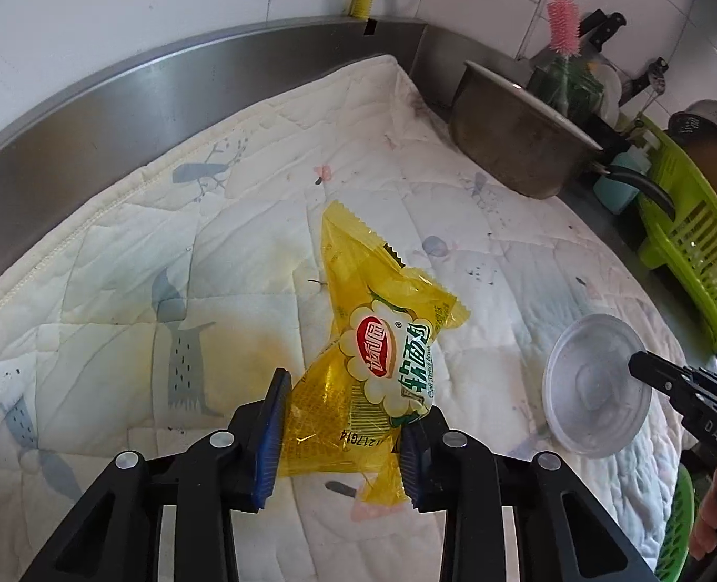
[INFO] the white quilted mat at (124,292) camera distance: 148 mm
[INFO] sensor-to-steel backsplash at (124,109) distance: 107 mm
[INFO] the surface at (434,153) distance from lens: 311 mm
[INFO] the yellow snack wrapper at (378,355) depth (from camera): 95 mm
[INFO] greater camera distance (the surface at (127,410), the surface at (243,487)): the surface at (127,410)
